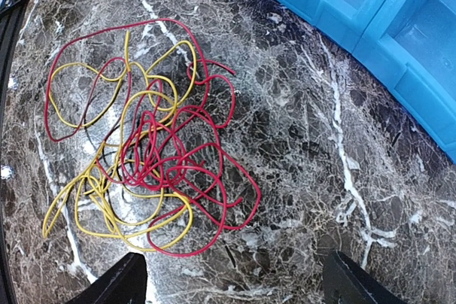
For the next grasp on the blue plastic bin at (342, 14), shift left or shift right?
right
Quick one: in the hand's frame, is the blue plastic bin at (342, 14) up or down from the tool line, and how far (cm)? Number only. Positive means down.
-9.8
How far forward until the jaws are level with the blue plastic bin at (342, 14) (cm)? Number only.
12.7
